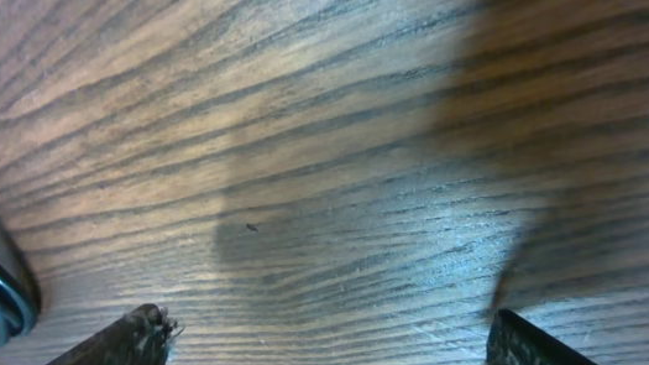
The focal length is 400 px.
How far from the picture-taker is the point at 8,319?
6.37 inches

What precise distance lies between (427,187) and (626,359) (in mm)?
65

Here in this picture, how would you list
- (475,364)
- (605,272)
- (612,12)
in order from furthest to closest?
(475,364) > (605,272) > (612,12)

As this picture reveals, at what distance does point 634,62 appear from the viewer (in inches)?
2.59

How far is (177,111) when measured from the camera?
100 mm

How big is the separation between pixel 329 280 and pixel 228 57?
0.207 ft

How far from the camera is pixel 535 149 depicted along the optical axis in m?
0.077

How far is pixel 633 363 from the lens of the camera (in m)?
0.094

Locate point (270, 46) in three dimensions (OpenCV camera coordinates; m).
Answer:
(-0.011, -0.029, 0.084)

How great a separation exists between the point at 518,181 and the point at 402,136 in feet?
0.084

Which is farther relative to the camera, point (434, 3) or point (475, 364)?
point (475, 364)

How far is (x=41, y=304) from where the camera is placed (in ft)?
0.552

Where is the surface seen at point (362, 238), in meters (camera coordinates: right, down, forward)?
(0.010, 0.014, 0.101)

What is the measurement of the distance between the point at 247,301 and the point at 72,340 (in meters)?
0.104

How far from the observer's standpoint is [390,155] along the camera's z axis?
8.8cm

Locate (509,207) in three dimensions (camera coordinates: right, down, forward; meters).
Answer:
(0.040, 0.005, 0.085)

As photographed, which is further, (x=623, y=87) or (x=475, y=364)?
(x=475, y=364)

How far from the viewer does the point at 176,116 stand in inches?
3.96

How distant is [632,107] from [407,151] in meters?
0.041

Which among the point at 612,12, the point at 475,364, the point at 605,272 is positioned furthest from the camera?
the point at 475,364

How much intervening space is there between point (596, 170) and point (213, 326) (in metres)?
0.122

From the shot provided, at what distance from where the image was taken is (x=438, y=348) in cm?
11.1

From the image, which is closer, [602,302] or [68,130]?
[602,302]
